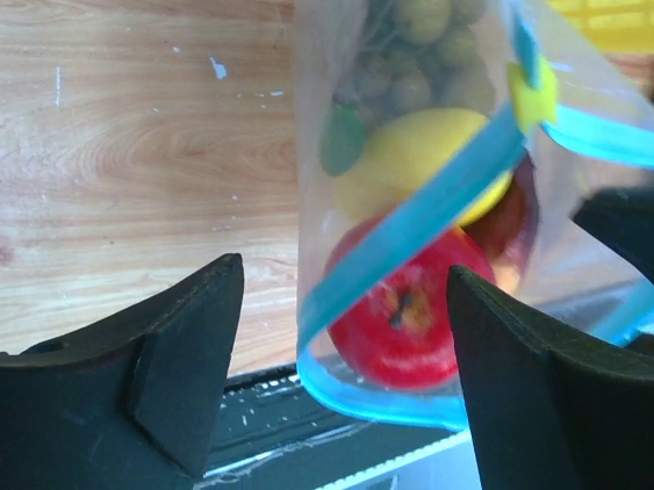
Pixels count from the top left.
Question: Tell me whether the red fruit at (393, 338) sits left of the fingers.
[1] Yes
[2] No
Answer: 2

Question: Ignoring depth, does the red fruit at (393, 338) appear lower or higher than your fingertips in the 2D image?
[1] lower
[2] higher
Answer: 1

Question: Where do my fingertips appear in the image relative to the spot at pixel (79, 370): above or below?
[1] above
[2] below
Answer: 1

